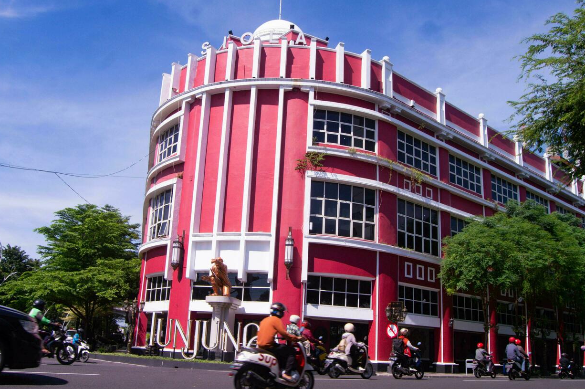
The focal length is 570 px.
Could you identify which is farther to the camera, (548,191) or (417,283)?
(548,191)

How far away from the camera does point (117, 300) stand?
122 ft

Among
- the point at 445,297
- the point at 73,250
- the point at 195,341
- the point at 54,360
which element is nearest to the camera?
the point at 54,360

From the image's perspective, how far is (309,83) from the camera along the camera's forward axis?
2732 centimetres

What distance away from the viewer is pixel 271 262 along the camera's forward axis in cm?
2510

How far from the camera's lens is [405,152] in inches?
1188

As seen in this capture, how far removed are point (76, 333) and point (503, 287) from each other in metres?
19.7

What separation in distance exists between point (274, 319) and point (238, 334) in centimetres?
1631

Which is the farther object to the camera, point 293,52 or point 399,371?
point 293,52

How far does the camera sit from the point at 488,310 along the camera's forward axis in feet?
108

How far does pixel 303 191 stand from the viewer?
2632 cm

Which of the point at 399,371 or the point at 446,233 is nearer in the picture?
the point at 399,371

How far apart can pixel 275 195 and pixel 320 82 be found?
19.6 feet

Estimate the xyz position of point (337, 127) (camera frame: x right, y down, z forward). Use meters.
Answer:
(2.19, -3.26, 27.78)

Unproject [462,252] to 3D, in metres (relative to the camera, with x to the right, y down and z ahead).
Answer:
(8.39, 2.85, 28.31)

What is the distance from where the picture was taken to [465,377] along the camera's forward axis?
24.5 meters

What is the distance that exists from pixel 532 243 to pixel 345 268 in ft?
32.8

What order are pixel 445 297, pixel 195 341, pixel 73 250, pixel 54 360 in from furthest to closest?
pixel 73 250 → pixel 445 297 → pixel 195 341 → pixel 54 360

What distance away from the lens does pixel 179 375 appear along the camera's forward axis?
14521mm

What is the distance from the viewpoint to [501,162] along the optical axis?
3777 cm

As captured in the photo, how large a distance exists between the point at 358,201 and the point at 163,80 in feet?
44.0

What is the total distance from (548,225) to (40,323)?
93.5ft

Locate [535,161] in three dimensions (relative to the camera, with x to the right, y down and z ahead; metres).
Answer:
(18.14, -2.46, 42.95)
